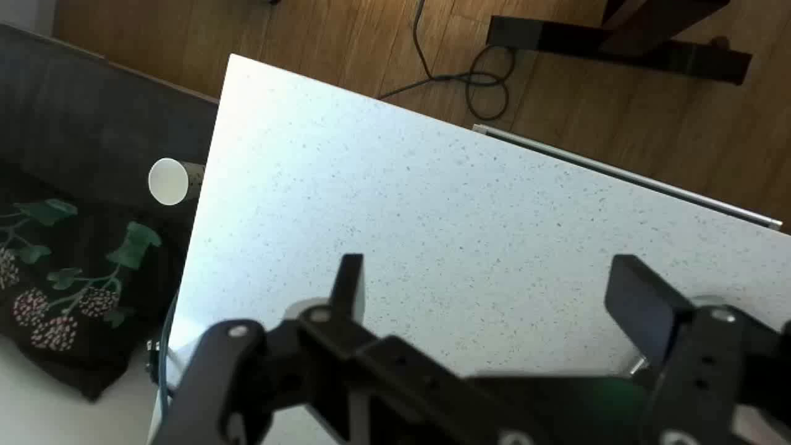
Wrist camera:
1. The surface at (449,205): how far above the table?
0 millimetres
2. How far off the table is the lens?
468 millimetres
